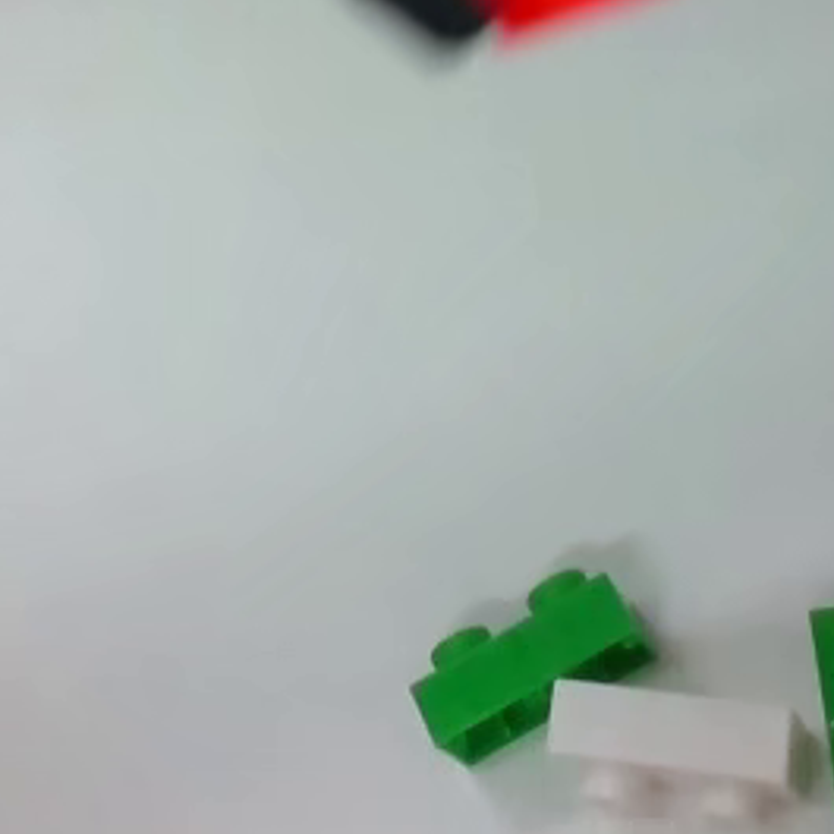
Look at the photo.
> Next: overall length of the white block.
3.2 centimeters.
